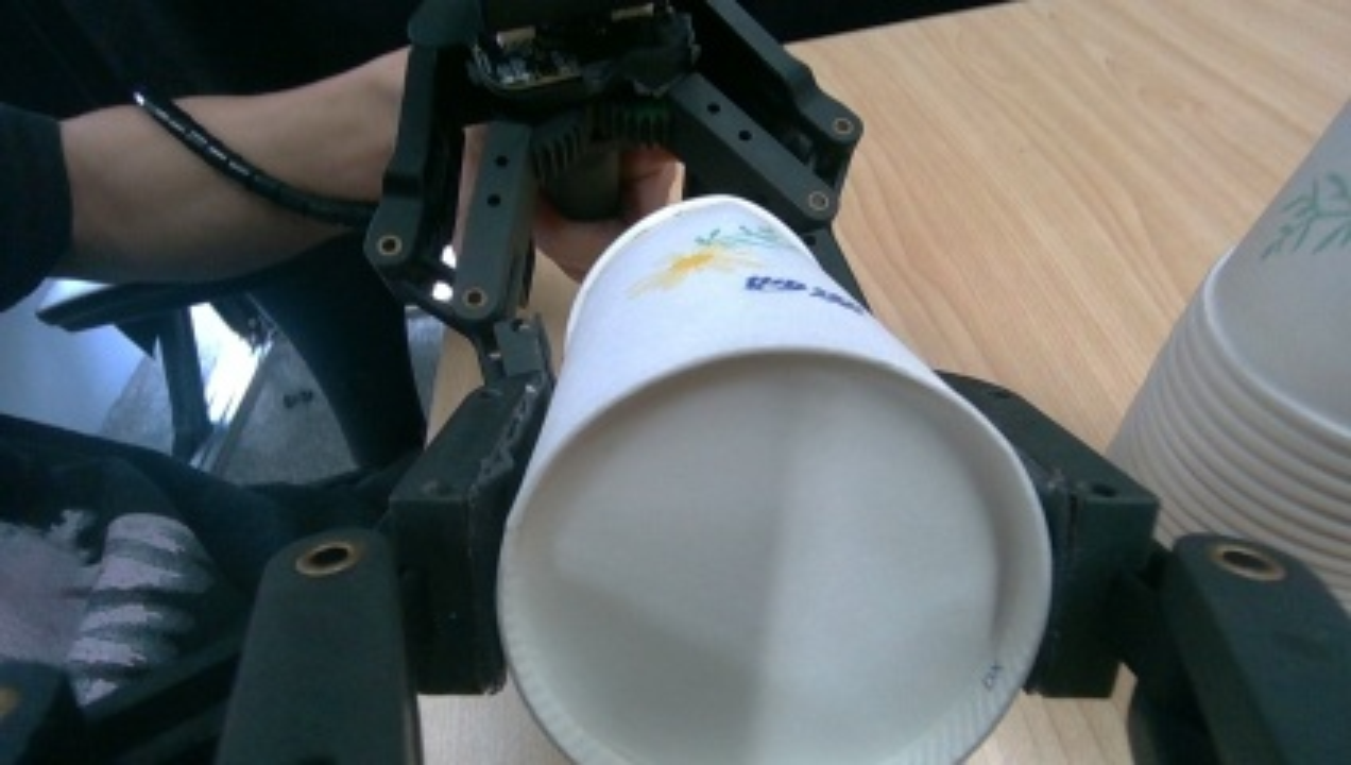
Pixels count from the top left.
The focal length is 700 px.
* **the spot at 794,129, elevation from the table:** 5.0 inches
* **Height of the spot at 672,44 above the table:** 5.7 inches
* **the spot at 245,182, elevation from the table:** 3.3 inches
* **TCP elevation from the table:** 4.9 inches
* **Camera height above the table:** 8.4 inches
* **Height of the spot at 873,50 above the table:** 0.0 inches
